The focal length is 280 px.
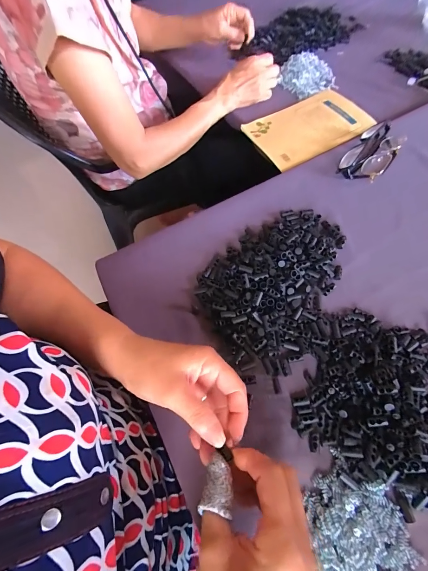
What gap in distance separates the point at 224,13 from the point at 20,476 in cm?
81.8

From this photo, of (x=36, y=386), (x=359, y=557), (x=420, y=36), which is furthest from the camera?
(x=420, y=36)

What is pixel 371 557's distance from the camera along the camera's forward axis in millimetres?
236

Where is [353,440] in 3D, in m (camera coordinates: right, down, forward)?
(0.136, 0.150, 0.267)

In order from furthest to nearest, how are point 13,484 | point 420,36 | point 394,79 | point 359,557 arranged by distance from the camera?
point 420,36
point 394,79
point 359,557
point 13,484

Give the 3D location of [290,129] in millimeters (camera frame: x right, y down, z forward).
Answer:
(142, -289, 512)

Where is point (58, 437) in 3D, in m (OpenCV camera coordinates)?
(-0.105, 0.102, 0.186)

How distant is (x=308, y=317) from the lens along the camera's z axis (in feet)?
1.109

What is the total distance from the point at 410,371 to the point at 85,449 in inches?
12.42

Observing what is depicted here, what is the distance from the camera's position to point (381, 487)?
0.255 meters

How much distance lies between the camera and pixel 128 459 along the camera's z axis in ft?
0.859

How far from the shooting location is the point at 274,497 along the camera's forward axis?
187 mm

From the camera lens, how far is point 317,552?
238 mm

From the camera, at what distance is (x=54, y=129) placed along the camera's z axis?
1.866ft

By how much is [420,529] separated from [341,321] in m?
0.199

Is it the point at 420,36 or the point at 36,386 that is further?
the point at 420,36

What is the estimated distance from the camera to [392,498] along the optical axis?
0.842 ft

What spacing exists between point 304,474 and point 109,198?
724mm

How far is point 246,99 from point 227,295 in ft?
1.461

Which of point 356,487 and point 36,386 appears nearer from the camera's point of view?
point 36,386

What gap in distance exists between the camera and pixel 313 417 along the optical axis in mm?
289

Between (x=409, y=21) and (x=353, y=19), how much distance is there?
135 millimetres

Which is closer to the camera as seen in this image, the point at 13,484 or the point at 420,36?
the point at 13,484
